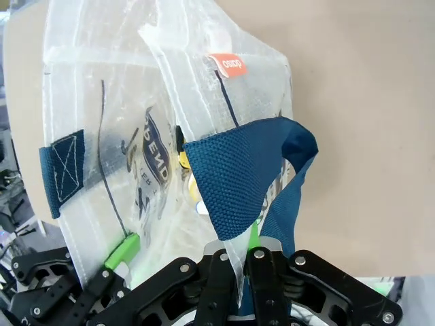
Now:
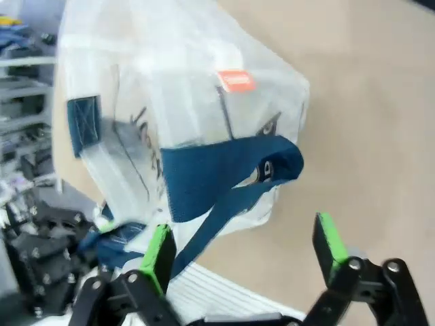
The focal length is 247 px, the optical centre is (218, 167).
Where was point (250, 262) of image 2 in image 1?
hidden
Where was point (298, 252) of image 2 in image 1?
[313, 226]
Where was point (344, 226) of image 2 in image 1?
[351, 189]
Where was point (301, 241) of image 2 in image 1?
[313, 215]
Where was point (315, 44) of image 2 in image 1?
[282, 17]
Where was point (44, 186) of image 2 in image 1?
[26, 233]
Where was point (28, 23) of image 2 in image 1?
out of view
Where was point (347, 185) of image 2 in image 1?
[345, 148]
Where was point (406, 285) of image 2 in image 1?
on the gripper
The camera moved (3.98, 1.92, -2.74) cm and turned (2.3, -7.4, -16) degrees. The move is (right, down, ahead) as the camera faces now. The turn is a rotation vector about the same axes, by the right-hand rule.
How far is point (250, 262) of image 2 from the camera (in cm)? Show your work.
Same point in image 1: hidden, so can't triangulate
Depth by eye ~ 46.3 cm
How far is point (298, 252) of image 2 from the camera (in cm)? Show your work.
Same point in image 1: (313, 226)
Lens distortion: too large to triangulate
Depth by eye ~ 41.4 cm
